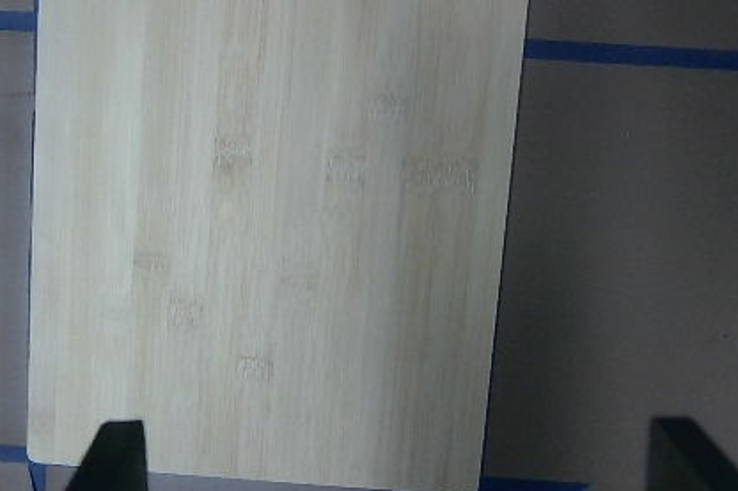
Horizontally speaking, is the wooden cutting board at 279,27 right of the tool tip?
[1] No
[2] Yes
1

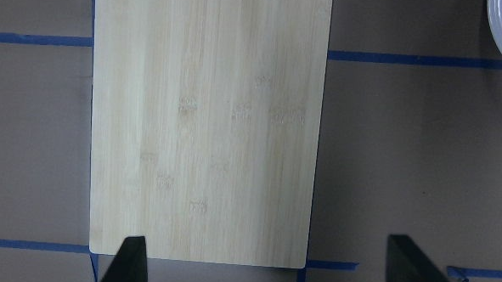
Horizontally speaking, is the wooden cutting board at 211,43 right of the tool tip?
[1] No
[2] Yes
1

